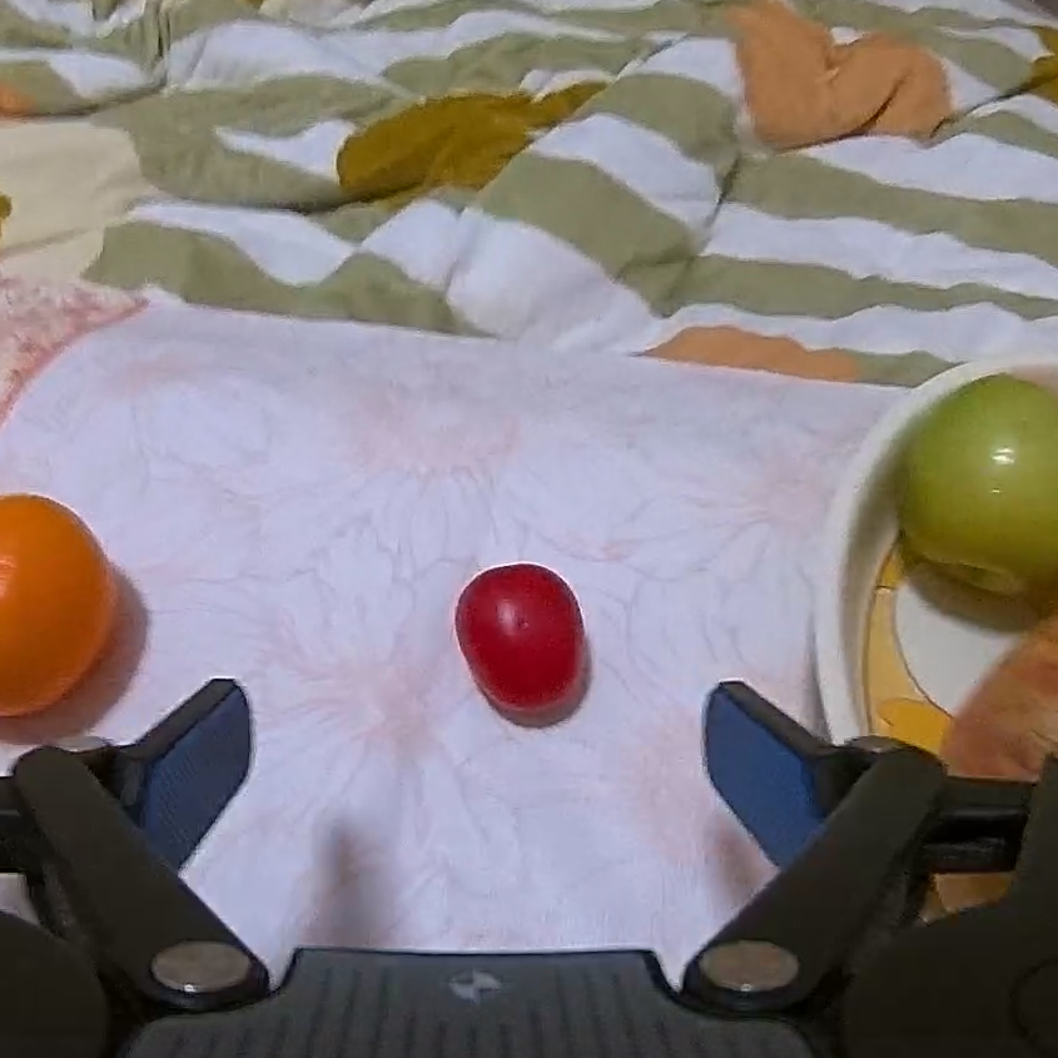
If the camera swivels sideways, in which direction, right or left, is the pale pink patterned cloth at x=294, y=492 lost before it is ever centred? -> right
When the pale pink patterned cloth at x=294, y=492 is dragged toward the photo's centre, which side of it leads, left or right? -> right
